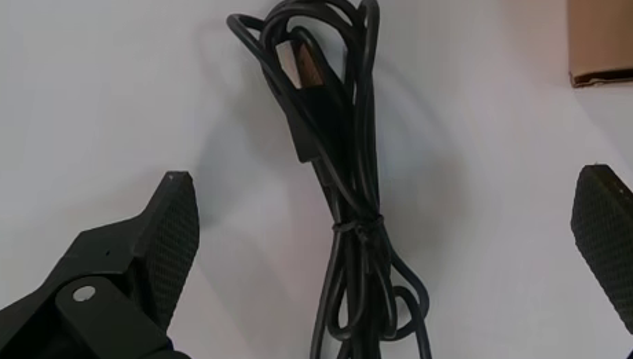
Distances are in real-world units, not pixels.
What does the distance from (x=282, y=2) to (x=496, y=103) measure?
0.079 meters

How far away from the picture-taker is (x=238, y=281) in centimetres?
17.4

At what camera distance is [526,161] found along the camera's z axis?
7.88 inches

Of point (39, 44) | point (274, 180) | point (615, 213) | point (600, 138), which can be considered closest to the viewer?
point (615, 213)

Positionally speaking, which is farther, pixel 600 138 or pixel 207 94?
pixel 600 138

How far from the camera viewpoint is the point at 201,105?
16.6 centimetres

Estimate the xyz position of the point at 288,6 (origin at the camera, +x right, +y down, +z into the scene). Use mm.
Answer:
(-7, -47, 161)

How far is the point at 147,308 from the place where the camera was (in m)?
0.117

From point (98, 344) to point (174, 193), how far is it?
5.1cm

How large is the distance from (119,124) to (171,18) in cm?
3.2

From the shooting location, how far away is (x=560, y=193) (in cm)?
20.5

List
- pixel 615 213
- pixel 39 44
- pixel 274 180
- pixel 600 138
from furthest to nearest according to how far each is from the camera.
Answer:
1. pixel 600 138
2. pixel 274 180
3. pixel 39 44
4. pixel 615 213

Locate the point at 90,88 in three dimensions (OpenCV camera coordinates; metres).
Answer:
(-0.058, -0.024, 0.157)

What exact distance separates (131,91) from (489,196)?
0.380 feet

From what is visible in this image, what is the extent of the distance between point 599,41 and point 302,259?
0.114 metres

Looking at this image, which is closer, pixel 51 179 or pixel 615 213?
pixel 615 213

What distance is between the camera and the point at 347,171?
6.43 inches

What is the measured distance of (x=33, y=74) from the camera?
6.01 inches

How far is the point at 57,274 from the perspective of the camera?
108mm

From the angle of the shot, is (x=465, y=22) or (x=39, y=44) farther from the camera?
(x=465, y=22)

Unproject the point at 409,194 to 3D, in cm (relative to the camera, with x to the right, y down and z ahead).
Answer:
(2.9, 0.5, 18.8)

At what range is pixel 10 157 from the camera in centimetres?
15.3

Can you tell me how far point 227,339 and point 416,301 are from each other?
5.7 centimetres
